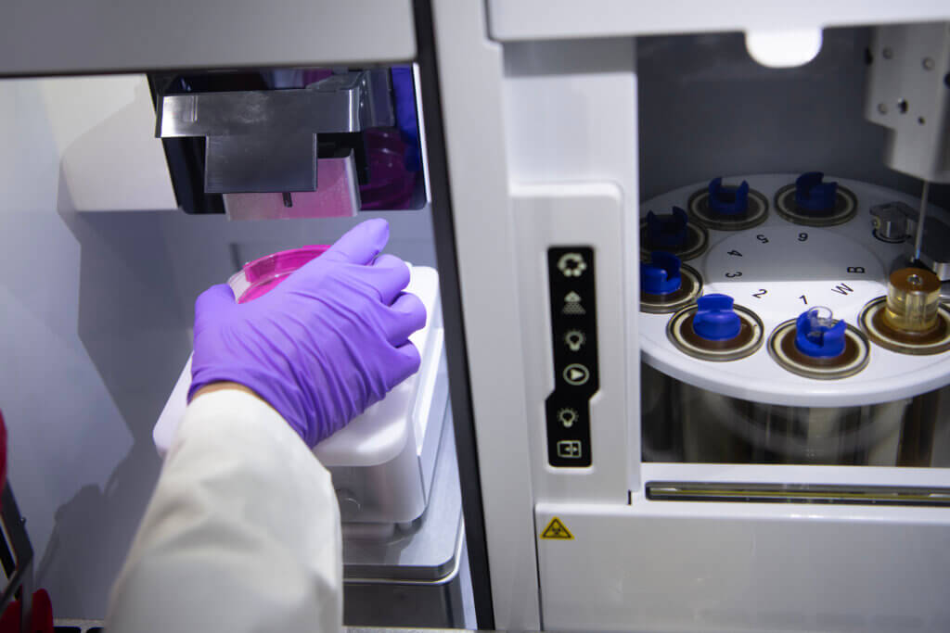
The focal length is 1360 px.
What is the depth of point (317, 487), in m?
0.698
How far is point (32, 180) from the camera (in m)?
0.954
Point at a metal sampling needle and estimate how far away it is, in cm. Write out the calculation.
Pixel: (920, 221)
Edges: (916, 261), (925, 181)
Apparent span = sqrt((925 - 916)^2 + (261 - 181)^2) = 81 px
Physical span ≈ 4.9 cm
Depth = focal length * physical span / apparent span = 1360 * 4.9 / 81 = 82.3 cm
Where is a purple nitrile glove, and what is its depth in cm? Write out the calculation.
Pixel: (315, 335)
Edges: (188, 390), (417, 297)
Apparent span = sqrt((417 - 188)^2 + (390 - 297)^2) = 247 px
Physical span ≈ 14.6 cm
Depth = focal length * physical span / apparent span = 1360 * 14.6 / 247 = 80.4 cm
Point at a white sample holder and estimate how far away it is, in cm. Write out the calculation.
Pixel: (378, 435)
Edges: (160, 455), (445, 400)
Apparent span = sqrt((445 - 160)^2 + (455 - 400)^2) = 290 px
Physical span ≈ 18.4 cm
Depth = focal length * physical span / apparent span = 1360 * 18.4 / 290 = 86.3 cm
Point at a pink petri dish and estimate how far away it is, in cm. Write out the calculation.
Pixel: (271, 271)
Edges: (234, 289), (327, 244)
Apparent span = sqrt((327 - 234)^2 + (289 - 244)^2) = 103 px
Physical span ≈ 7.3 cm
Depth = focal length * physical span / apparent span = 1360 * 7.3 / 103 = 96.4 cm
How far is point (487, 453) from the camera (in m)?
0.718
